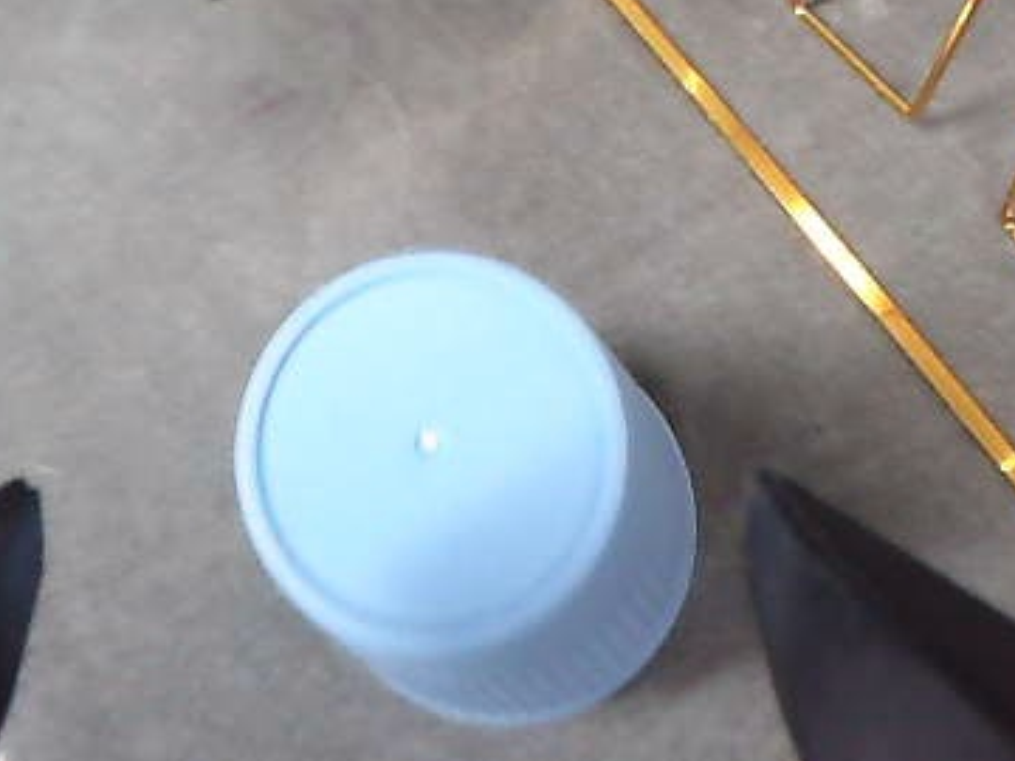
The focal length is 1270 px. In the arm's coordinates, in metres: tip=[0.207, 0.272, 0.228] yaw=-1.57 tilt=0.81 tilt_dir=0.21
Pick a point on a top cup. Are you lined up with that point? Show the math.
Top cup: at (463, 472)
Spot straight below the gripper: (483, 593)
Offset right in the picture ~ -0.003 m
Offset up in the picture ~ 0.016 m
Picture right, in the arm's axes = (cos(yaw), sin(yaw)) = (cos(-1.57), sin(-1.57)) = (0.001, -1.000)
Picture up, in the arm's axes = (-sin(yaw), cos(yaw)) = (1.000, 0.001)
Move = offset right * picture right + offset up * picture up = -0.003 * (0.001, -1.000) + 0.016 * (1.000, 0.001) = (0.016, 0.003) m
New position = tip + move = (0.207, 0.272) + (0.016, 0.003) = (0.223, 0.275) m
Distance to move = sqrt(0.016**2 + 0.003**2) = 0.016 m
Lined up (within 0.02 m)? 0.016 < 0.02, so yes
